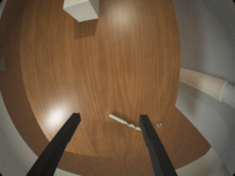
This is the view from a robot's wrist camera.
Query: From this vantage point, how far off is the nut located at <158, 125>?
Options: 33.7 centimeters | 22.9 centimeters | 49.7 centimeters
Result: 22.9 centimeters
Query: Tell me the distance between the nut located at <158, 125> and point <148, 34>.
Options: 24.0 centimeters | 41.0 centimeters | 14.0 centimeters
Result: 24.0 centimeters
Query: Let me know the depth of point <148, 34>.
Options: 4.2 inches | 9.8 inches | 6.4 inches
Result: 6.4 inches
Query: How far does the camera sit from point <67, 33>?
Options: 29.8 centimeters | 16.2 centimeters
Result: 16.2 centimeters
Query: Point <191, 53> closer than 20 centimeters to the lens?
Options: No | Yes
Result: No
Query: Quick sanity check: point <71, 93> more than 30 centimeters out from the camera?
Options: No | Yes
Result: No
